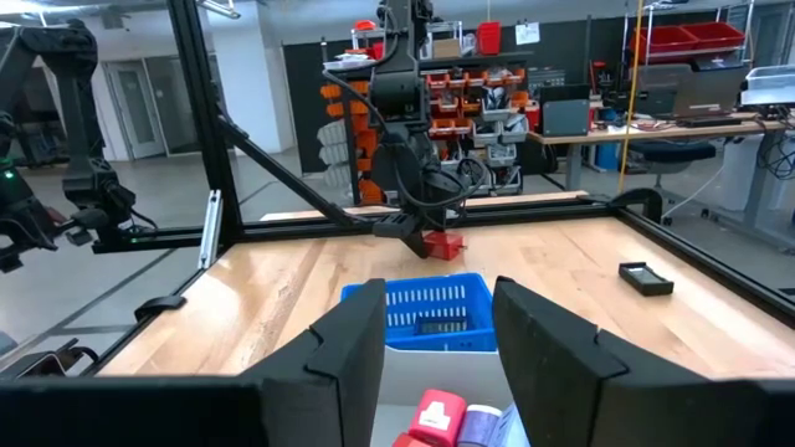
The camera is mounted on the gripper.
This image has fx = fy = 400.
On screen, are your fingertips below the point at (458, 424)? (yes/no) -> No
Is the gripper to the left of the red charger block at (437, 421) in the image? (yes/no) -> Yes
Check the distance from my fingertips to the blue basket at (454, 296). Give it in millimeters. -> 338
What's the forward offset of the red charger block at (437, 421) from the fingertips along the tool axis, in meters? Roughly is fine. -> 0.12
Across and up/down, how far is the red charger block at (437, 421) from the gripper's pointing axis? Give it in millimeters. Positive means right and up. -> [16, -172]
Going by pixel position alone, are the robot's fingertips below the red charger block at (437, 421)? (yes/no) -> No
